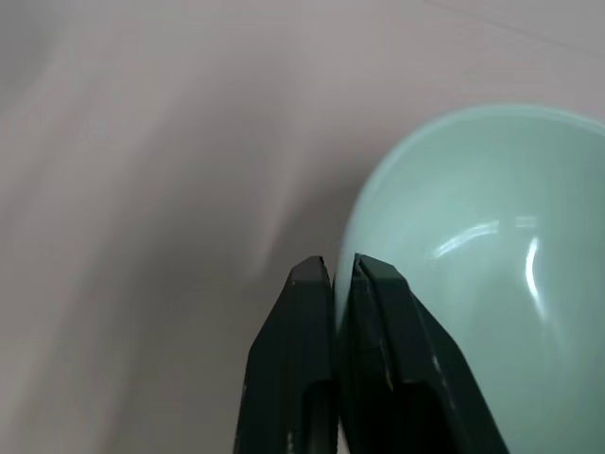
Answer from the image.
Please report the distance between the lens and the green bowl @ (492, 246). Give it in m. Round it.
0.13

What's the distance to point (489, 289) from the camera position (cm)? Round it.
13

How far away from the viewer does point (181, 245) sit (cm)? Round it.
14

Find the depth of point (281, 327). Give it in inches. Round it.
3

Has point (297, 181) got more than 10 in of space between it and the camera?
no

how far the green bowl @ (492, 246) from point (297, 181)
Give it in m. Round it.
0.08

